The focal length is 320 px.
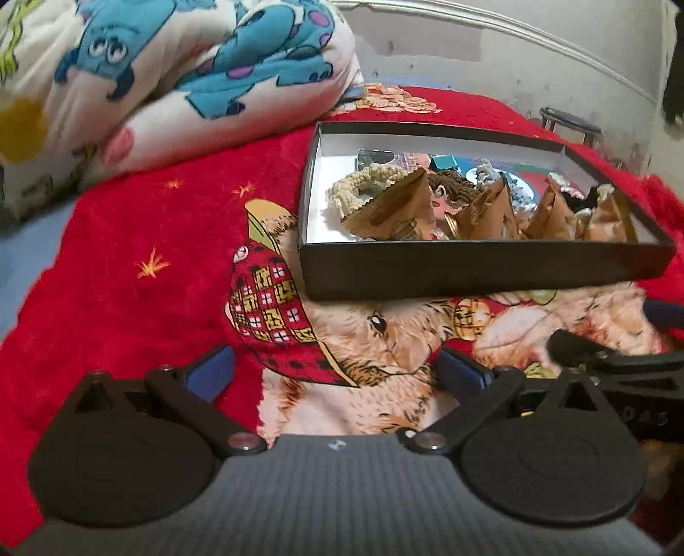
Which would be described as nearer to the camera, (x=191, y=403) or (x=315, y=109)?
(x=191, y=403)

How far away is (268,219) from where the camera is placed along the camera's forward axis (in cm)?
24.0

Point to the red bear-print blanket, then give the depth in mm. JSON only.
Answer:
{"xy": [140, 239], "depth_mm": 208}

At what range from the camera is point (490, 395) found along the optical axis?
3.02 inches

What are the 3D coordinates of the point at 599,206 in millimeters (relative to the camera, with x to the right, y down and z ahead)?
(207, -52, 185)

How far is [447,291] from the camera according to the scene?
0.17 metres

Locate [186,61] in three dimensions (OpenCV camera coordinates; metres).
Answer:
(-0.207, -0.287, 0.329)

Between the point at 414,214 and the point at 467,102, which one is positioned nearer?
the point at 414,214

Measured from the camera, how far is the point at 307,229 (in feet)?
0.60

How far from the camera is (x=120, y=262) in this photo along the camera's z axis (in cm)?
17.4

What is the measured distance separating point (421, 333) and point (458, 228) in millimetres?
85

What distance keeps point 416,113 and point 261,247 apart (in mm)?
411

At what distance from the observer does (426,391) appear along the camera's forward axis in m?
0.14

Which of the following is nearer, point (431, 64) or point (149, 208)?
point (149, 208)

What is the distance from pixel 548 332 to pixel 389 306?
97mm

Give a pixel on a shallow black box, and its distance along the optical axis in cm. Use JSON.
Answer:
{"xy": [470, 267], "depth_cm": 16.3}

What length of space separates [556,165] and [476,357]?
32.4 centimetres

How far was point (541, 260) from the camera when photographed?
16.1cm

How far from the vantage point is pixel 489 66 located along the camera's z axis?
1.09 meters
